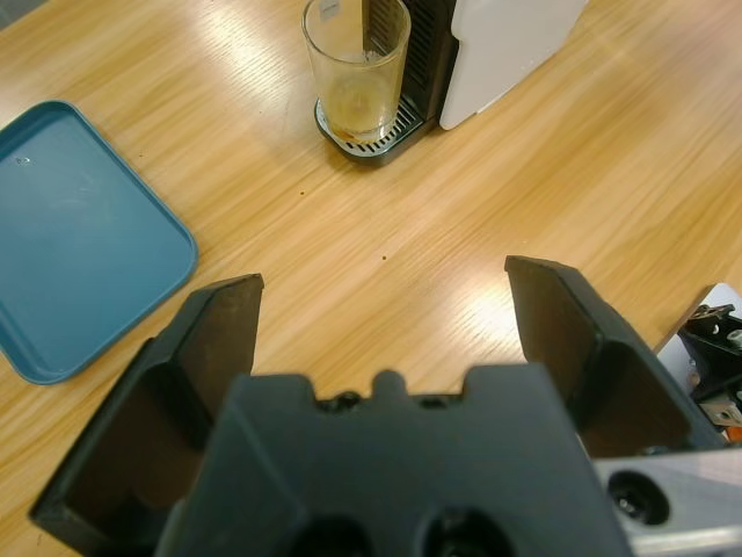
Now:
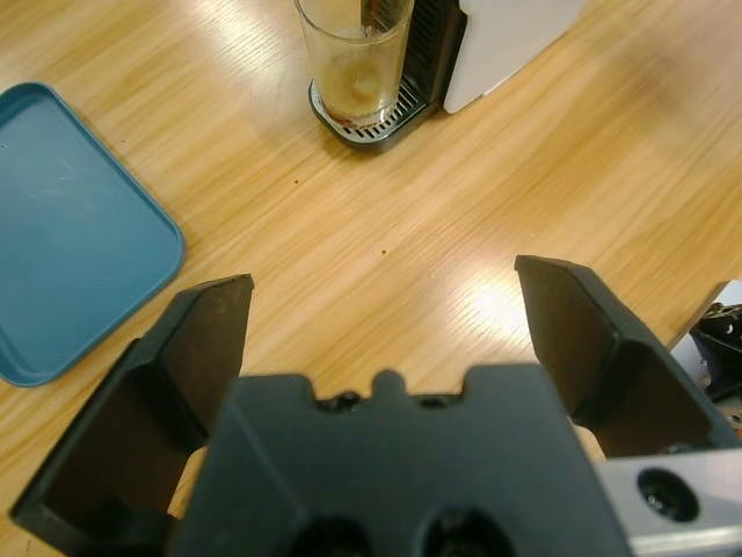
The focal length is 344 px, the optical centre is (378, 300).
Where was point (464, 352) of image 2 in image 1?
[460, 352]
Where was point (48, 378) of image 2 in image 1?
[64, 377]
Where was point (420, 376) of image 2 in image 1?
[418, 376]
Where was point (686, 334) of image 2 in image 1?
[675, 335]
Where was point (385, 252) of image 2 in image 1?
[385, 258]
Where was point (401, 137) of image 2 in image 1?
[400, 152]
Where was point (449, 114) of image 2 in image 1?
[445, 130]
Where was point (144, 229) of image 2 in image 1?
[159, 236]
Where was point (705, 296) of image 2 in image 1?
[693, 298]
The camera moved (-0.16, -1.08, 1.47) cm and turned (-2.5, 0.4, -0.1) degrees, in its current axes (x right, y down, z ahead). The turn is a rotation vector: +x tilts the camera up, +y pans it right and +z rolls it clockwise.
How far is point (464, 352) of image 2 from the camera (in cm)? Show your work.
Match in image 1: (460, 352)
Lens distortion: small
With the camera's turn undone = (460, 352) rotated by (2.5, -0.4, 0.1) degrees = (457, 337)
Shift in y = 337 − 352 = -15 px
Pixels from centre = 337 − 300 = 37 px
Depth = (focal length × move down − pixels from centre × move ahead) / shift = (344 × (-1.08) − 37 × 1.47) / (-15) = (-371.52 − 54.39) / (-15) = -425.91 / (-15) = 28.4 cm
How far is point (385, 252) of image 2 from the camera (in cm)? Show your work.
Match in image 1: (385, 258)
Lens distortion: small
With the camera's turn undone = (385, 258) rotated by (2.5, -0.4, 0.1) degrees = (383, 243)
Shift in y = 243 − 252 = -9 px, too small to triangulate
Depth by eye ≈ 29.0 cm
